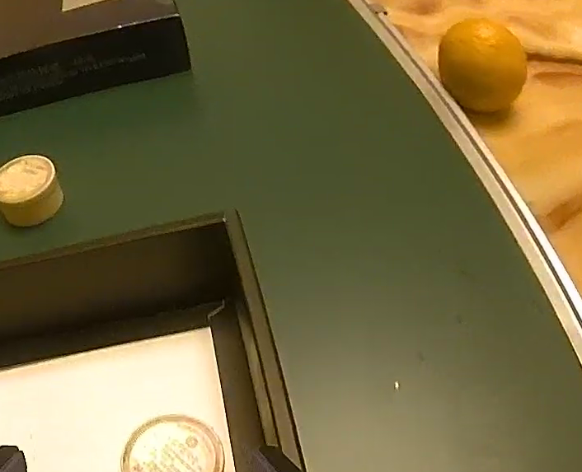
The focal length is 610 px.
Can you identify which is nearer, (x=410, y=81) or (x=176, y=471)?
(x=176, y=471)

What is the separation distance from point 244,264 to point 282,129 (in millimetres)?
166

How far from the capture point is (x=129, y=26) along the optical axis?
396 mm

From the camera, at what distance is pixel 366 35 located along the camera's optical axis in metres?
0.461

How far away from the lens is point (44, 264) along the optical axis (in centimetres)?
25.0

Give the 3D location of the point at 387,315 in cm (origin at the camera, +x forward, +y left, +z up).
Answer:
(29.3, -4.7, -3.7)

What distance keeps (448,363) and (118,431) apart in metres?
0.153

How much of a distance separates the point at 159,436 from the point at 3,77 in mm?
295

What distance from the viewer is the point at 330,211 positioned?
1.112ft

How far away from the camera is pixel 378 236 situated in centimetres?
32.6

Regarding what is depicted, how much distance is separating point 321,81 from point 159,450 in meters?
0.283

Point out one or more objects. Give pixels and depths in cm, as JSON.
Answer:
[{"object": "small cream tin", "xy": [26, 191], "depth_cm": 32.4}, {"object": "dark book-like box", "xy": [21, 47], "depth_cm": 38.9}, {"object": "orange", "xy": [482, 63], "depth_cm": 37.9}, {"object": "green mat", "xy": [391, 240], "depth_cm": 32.5}]

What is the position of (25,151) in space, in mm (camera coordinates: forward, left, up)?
(384, 175, 60)

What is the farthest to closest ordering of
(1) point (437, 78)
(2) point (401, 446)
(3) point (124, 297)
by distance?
1. (1) point (437, 78)
2. (3) point (124, 297)
3. (2) point (401, 446)

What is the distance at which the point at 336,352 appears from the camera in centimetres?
28.1

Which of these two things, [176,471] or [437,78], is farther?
[437,78]

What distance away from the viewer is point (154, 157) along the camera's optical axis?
0.372 metres

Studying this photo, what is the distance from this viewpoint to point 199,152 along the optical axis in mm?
373
